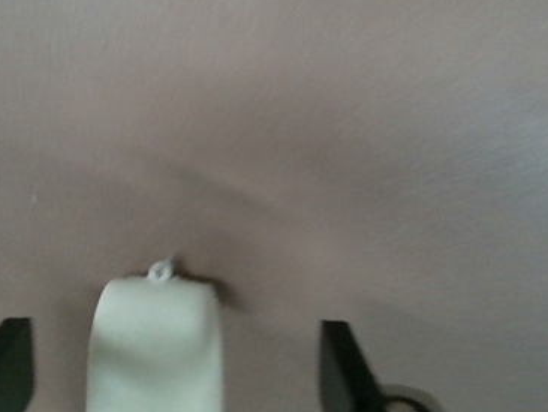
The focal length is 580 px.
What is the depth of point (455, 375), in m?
0.181
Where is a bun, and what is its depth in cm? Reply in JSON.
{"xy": [156, 391], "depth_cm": 15.2}
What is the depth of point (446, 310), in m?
0.177
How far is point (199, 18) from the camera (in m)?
0.164
